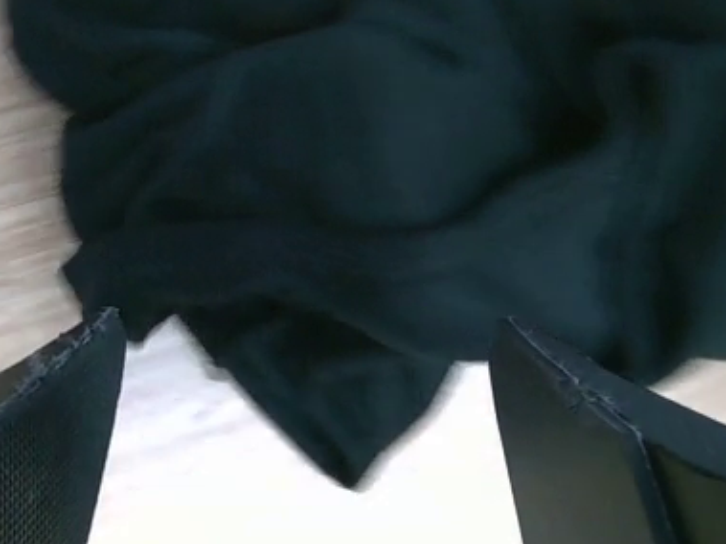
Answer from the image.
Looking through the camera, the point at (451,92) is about 17.6 centimetres away.
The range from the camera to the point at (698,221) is 20.6 centimetres.
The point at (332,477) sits 21.0 centimetres from the camera.
